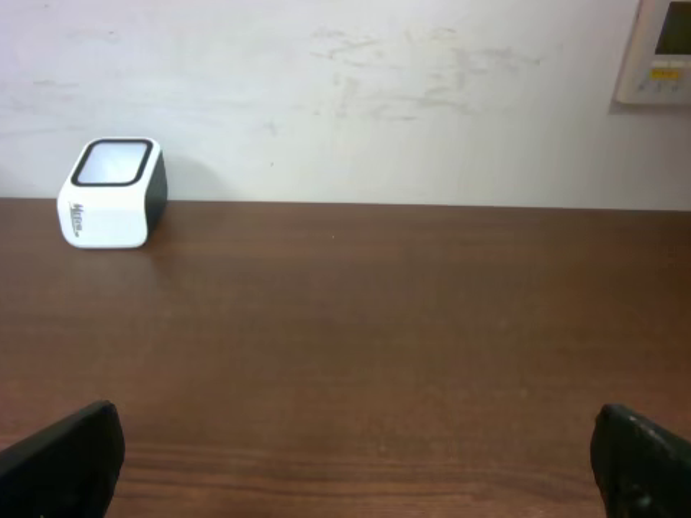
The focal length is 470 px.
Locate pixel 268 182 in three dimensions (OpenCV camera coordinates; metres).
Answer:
(-0.102, -0.102, 0.621)

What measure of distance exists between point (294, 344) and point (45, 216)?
1.342 ft

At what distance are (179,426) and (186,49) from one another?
430 mm

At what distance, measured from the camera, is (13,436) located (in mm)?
298

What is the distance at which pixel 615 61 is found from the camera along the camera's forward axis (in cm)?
54.8

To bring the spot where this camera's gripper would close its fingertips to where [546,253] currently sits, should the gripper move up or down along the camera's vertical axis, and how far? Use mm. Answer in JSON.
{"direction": "up", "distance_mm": 40}

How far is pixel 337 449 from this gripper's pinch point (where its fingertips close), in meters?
0.216

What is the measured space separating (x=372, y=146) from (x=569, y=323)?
1.049 ft

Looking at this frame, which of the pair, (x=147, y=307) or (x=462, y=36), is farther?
(x=462, y=36)

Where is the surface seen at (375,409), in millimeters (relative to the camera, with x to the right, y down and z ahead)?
(21, 104, 322)

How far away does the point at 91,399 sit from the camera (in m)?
0.327

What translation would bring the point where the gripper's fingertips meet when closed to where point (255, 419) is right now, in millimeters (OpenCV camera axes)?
(-61, 73, 218)

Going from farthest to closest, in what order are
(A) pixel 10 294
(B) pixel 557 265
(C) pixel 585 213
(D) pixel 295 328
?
(C) pixel 585 213 > (B) pixel 557 265 > (A) pixel 10 294 > (D) pixel 295 328

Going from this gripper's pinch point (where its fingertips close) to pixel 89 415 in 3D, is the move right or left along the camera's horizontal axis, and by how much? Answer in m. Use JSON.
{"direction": "left", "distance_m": 0.048}

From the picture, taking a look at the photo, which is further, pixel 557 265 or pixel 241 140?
pixel 241 140

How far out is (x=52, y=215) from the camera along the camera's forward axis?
0.588 m

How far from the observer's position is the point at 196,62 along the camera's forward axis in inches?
21.56

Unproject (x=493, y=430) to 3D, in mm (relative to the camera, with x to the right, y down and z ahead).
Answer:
(98, 114, 307)

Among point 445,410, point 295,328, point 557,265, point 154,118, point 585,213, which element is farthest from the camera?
point 585,213

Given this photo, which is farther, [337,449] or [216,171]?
[216,171]

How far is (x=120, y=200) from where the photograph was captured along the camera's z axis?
0.485 metres

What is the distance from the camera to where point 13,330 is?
39.0 centimetres

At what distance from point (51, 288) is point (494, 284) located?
1.410ft

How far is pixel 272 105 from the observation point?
0.573 metres

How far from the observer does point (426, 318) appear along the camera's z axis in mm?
414

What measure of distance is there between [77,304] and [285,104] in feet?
1.058

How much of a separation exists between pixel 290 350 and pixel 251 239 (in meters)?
0.201
